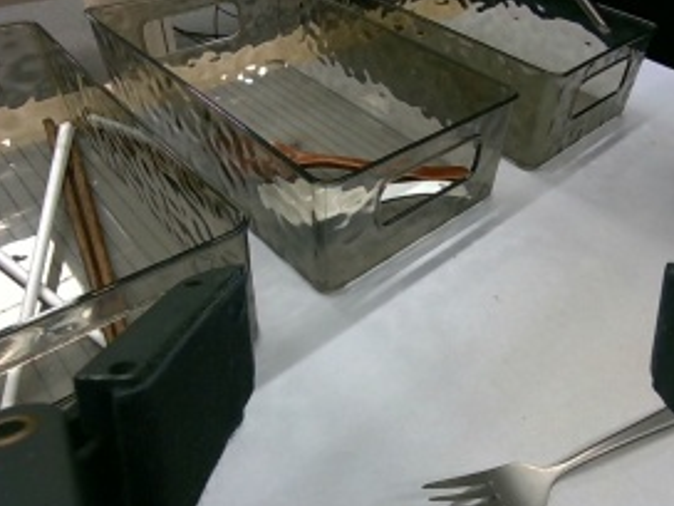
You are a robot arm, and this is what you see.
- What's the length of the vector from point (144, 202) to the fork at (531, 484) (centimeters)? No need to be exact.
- 27 cm
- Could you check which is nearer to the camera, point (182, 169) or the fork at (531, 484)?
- the fork at (531, 484)
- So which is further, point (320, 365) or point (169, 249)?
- point (169, 249)
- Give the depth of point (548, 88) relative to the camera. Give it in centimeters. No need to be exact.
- 34 cm
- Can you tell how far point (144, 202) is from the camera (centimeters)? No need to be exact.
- 34 cm
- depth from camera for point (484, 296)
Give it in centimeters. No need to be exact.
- 30 cm
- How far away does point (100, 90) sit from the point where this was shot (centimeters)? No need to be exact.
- 32 cm
